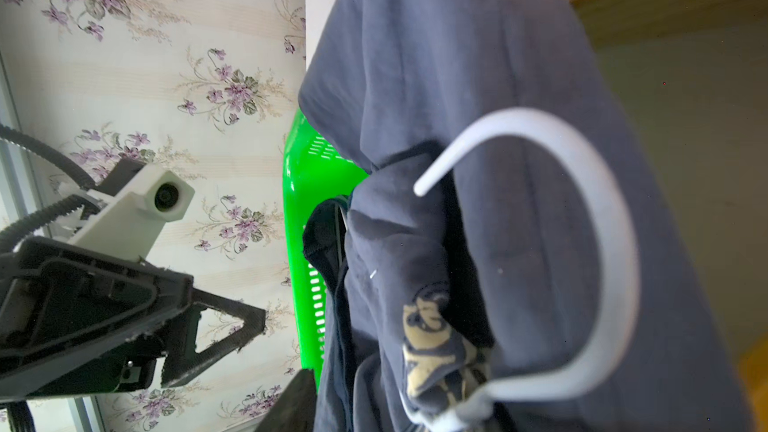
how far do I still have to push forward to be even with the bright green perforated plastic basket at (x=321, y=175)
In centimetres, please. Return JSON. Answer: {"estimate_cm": 21.3}
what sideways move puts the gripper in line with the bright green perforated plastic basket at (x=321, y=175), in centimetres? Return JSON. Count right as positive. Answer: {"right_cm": -6.7}
